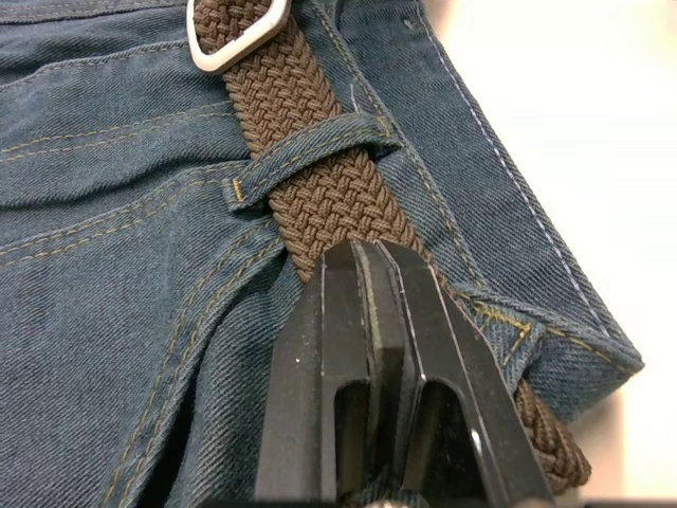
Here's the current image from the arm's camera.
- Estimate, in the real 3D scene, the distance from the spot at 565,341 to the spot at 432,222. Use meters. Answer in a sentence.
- Going straight from the spot at 565,341 to the spot at 432,222 covers 0.044 meters.
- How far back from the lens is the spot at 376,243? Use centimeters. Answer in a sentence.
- The camera is separated from the spot at 376,243 by 8.4 centimeters.
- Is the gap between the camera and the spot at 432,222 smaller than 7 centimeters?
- No.
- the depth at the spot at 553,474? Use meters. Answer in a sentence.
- The z-distance from the camera to the spot at 553,474 is 0.073 meters.
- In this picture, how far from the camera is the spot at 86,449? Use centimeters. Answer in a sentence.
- The spot at 86,449 is at a depth of 9.7 centimeters.
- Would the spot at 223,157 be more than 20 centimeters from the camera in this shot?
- No.
